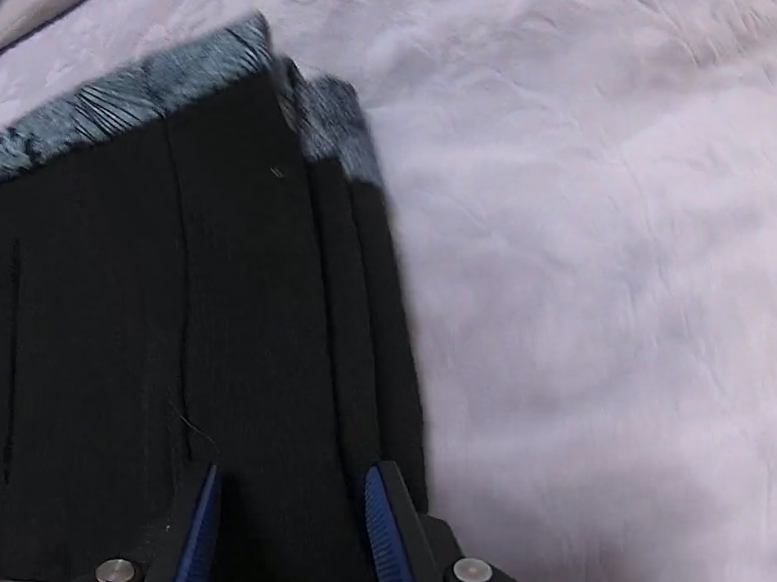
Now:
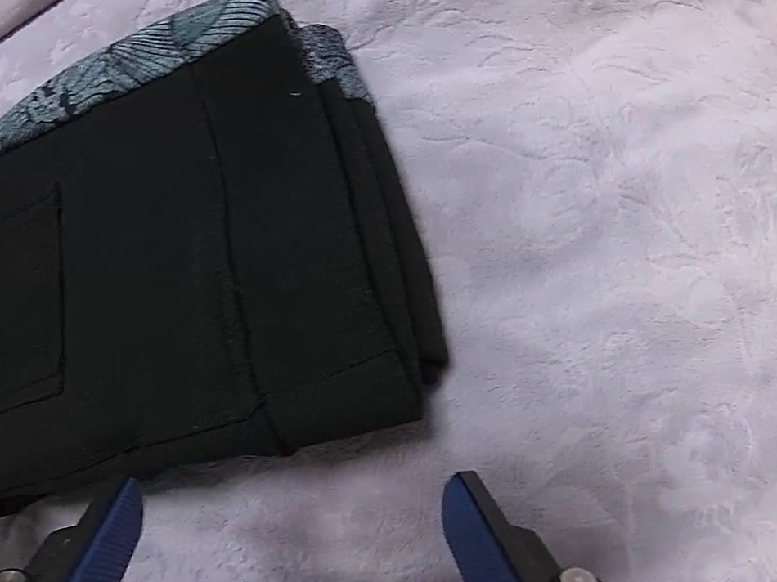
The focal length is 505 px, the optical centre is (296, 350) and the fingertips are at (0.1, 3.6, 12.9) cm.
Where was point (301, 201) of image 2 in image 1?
[273, 316]
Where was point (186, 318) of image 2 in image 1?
[132, 438]
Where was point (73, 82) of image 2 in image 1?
[39, 127]
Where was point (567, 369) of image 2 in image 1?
[558, 539]
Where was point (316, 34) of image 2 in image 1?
[323, 91]
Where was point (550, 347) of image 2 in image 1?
[543, 511]
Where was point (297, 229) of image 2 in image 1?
[264, 352]
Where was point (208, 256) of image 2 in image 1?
[160, 368]
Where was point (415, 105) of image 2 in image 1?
[432, 186]
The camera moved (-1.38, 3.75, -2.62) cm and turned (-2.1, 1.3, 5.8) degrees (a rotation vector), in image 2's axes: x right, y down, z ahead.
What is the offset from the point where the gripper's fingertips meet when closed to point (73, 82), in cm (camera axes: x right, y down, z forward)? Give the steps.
In image 1: (39, 127)
Lens distortion: significant, but it mostly cancels in the depth
With the camera's turn undone = (39, 127) rotated by (2.1, -1.3, -5.8) degrees = (-3, 130)
Disparity in x = -3 − 73 = -76 px
Pixels from centre = -3 − 296 = -299 px
Depth = (focal length × move right − pixels from centre × move ahead) ÷ disparity = (505 × (-1.38) − (-299) × (-2.62)) ÷ (-76) = (-696.9 − 783.38) ÷ (-76) = -1480.28 ÷ (-76) = 19.5 cm
Right of the camera ≈ -10.5 cm
Down from the camera ≈ -12.5 cm
From the fingertips = (right, down, depth) − fingertips = (-10.5, -12.5, 19.5) − (0.1, 3.6, 12.9) = (-10.6, -16.1, 6.6) cm
If I closed now, would that point be between the fingertips? no
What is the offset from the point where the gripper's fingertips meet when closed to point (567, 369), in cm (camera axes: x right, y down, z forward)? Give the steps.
In image 1: (558, 539)
Lens distortion: too large to triangulate
Estimated depth ≈ 16.8 cm
Right of the camera ≈ 10.1 cm
Down from the camera ≈ 0.7 cm
From the fingertips = (right, down, depth) − fingertips = (10.1, 0.7, 16.8) − (0.1, 3.6, 12.9) = (10.0, -2.9, 3.9) cm
If I closed now, would that point be between the fingertips? no
